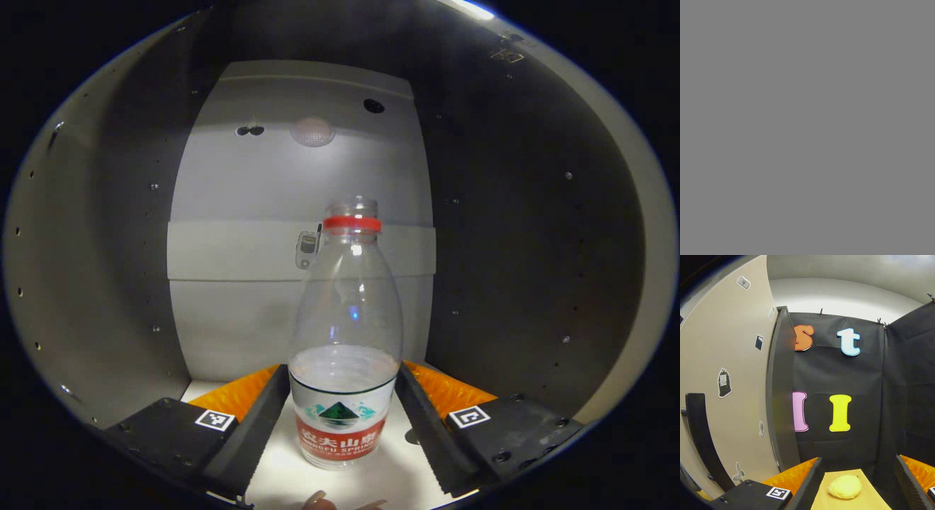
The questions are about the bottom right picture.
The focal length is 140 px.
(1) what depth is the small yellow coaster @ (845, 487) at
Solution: About 47.4 centimetres
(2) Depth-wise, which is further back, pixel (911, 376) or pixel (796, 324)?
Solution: Pixel (796, 324)
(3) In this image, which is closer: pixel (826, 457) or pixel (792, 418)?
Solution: Pixel (792, 418)
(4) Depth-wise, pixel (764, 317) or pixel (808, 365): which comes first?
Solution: Pixel (764, 317)
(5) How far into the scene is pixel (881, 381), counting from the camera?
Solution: About 100.7 centimetres
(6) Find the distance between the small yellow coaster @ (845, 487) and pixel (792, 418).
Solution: About 46.8 centimetres
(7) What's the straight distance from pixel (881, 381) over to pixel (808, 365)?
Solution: About 59.9 centimetres
